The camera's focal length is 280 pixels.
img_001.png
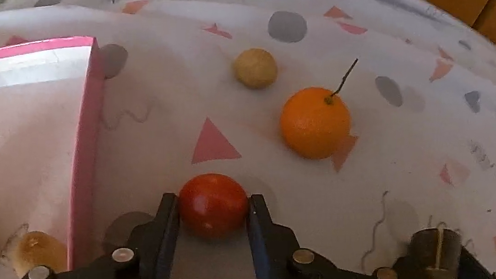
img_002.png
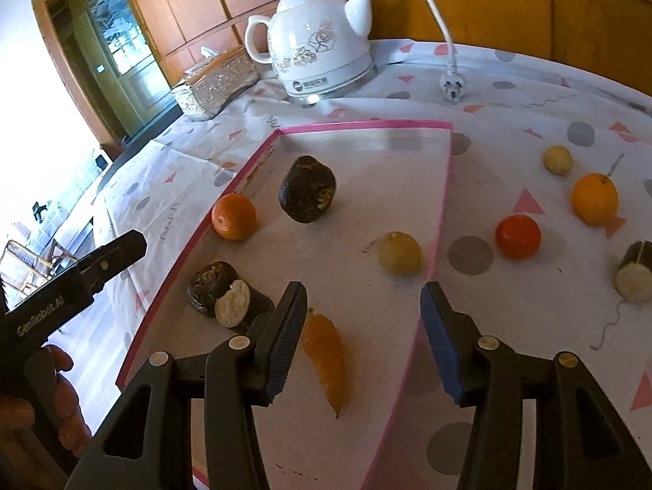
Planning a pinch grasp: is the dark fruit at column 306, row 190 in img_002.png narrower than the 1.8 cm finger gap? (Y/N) N.
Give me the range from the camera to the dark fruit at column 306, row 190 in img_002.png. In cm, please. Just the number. 19.5
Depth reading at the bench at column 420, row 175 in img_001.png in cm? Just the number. 15.7
